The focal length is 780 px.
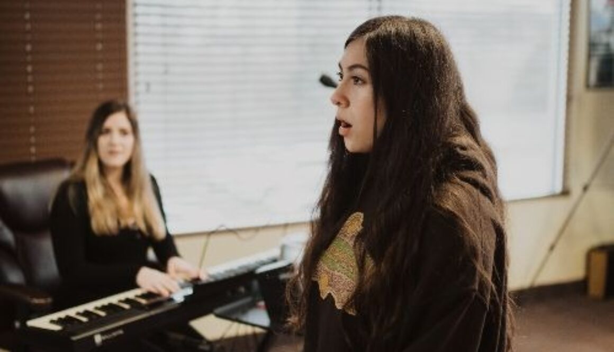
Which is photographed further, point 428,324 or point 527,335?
point 527,335

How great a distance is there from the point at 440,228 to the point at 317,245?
33 cm

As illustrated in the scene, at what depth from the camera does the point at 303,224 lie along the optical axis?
12.5ft

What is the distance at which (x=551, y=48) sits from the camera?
14.8 ft

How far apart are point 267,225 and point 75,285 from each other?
1.20 m

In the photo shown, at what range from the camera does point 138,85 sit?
340 cm

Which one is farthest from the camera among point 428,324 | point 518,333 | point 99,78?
point 518,333

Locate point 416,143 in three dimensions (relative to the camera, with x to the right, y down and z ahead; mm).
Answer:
(175, -52, 1250)

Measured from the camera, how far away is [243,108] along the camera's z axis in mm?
3650

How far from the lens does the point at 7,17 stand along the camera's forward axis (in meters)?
3.05

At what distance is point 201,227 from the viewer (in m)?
3.60

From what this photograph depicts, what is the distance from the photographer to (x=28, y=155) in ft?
10.4

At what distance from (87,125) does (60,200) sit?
0.63m

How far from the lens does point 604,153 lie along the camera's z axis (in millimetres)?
4586

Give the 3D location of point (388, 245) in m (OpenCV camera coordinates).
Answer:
(0.13, 0.11, 1.22)

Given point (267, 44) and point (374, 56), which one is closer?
point (374, 56)

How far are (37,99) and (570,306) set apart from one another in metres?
3.06

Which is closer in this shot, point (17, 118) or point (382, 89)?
point (382, 89)

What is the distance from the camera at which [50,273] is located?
2871 millimetres

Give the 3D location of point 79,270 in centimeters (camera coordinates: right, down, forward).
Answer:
(-77, 32, 267)

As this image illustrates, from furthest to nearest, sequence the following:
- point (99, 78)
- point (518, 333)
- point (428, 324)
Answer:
point (518, 333)
point (99, 78)
point (428, 324)

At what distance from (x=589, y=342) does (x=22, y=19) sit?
3005mm

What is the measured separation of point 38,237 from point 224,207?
3.26 feet
